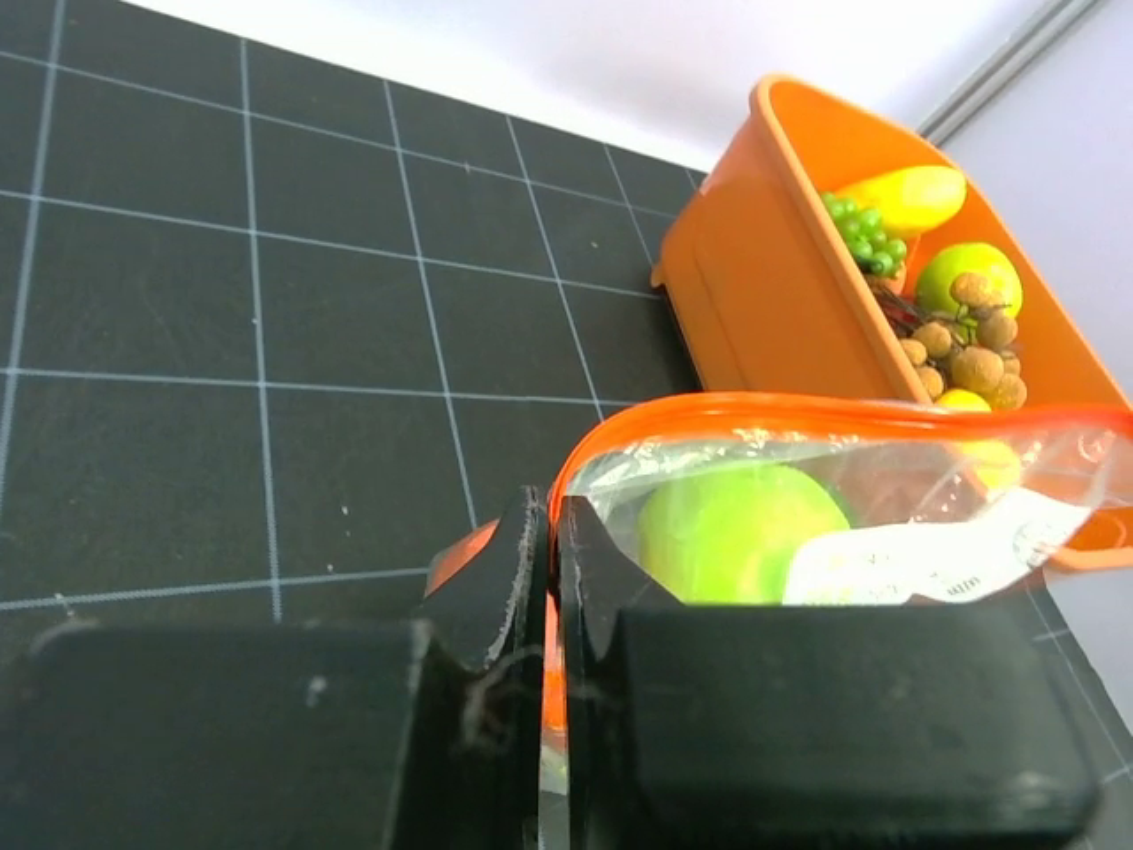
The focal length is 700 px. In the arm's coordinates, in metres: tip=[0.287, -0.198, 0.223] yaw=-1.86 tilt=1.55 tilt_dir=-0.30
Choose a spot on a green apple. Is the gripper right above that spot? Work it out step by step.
Green apple: at (721, 532)
Spot straight below the gripper: (327, 739)
Error right in the picture ~ 0.055 m
Error up in the picture ~ 0.014 m
Picture right, in the arm's axes = (cos(yaw), sin(yaw)) = (cos(-1.86), sin(-1.86)) = (-0.285, -0.958)
Picture up, in the arm's axes = (-sin(yaw), cos(yaw)) = (0.958, -0.285)
Move = error right * picture right + error up * picture up = 0.055 * (-0.285, -0.958) + 0.014 * (0.958, -0.285) = (-0.002, -0.057) m
New position = tip + move = (0.287, -0.198) + (-0.002, -0.057) = (0.285, -0.255) m
Distance to move = sqrt((-0.002)**2 + (-0.057)**2) = 0.057 m
Lined up (within 0.02 m)? 0.057 >= 0.02, so no
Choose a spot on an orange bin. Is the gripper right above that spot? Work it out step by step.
Orange bin: at (776, 310)
Spot straight below the gripper: (327, 739)
Error right in the picture ~ 0.201 m
Error up in the picture ~ 0.251 m
Picture right, in the arm's axes = (cos(yaw), sin(yaw)) = (cos(-1.86), sin(-1.86)) = (-0.285, -0.958)
Picture up, in the arm's axes = (-sin(yaw), cos(yaw)) = (0.958, -0.285)
Move = error right * picture right + error up * picture up = 0.201 * (-0.285, -0.958) + 0.251 * (0.958, -0.285) = (0.183, -0.264) m
New position = tip + move = (0.287, -0.198) + (0.183, -0.264) = (0.470, -0.462) m
Distance to move = sqrt(0.183**2 + (-0.264)**2) = 0.321 m
Lined up (within 0.02 m)? 0.321 >= 0.02, so no
